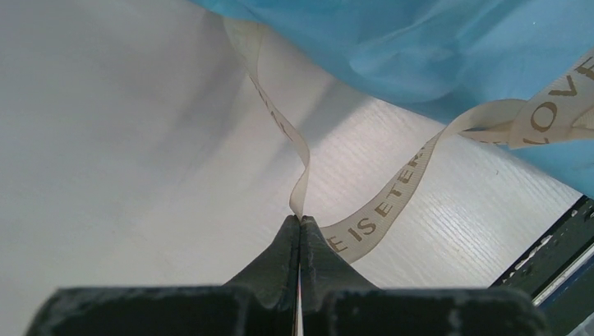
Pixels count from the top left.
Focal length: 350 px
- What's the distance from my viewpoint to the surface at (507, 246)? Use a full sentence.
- In this image, the depth of the surface at (507, 246) is roughly 27.5 cm.
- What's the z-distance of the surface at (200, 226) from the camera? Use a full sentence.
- The distance from the camera to the surface at (200, 226) is 21.4 cm.
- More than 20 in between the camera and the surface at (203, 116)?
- No.
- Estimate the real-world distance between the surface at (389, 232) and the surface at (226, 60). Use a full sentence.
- A straight line from the surface at (389, 232) to the surface at (226, 60) would be 15.6 cm long.
